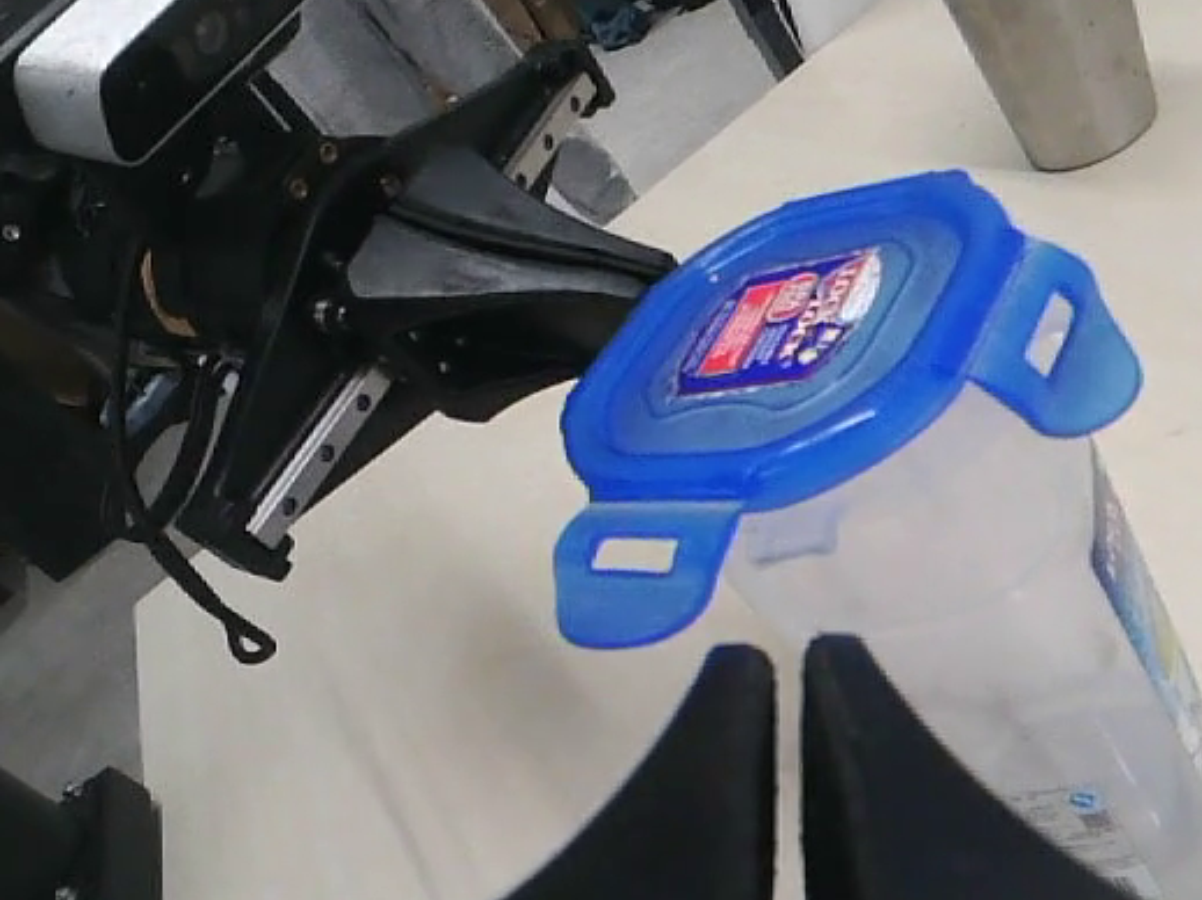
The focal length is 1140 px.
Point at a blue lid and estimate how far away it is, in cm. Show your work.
Pixel: (801, 346)
Edges: (591, 486), (1069, 255)
Size in pixels = sqrt((1069 - 591)**2 + (486 - 255)**2) = 531 px
Actual size ~ 8.8 cm
Distance = focal length * actual size / size in pixels = 1140 * 8.8 / 531 = 18.9 cm
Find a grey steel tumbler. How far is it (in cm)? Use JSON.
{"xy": [1045, 15], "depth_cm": 48.1}
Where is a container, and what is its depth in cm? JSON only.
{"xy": [843, 416], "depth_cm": 17.4}
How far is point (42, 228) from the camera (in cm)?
28.6
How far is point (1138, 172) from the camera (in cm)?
50.7
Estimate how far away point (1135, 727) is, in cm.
23.7
